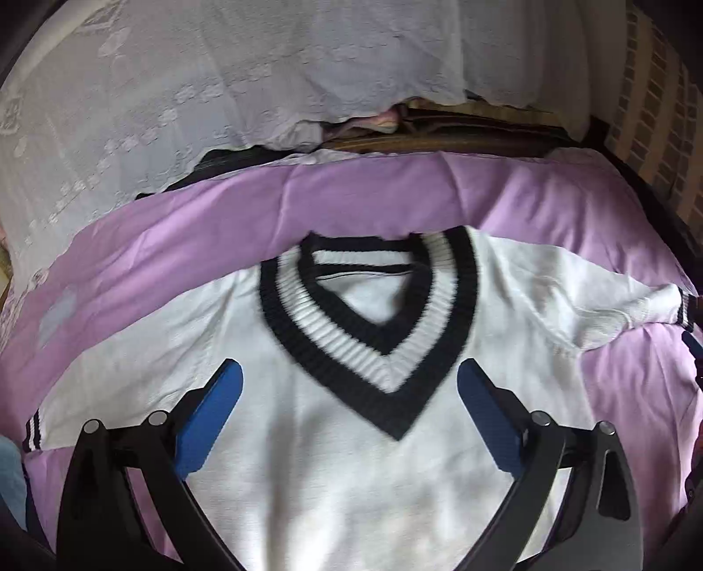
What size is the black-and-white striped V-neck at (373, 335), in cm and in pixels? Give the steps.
Physical size: about 15.8 cm
Edge pixels: (278, 340), (469, 331)
Size in the image = sqrt((469 - 278)^2 + (340 - 331)^2) = 191 px
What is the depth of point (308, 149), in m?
0.506
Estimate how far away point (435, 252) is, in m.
0.266
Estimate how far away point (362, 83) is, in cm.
39.4
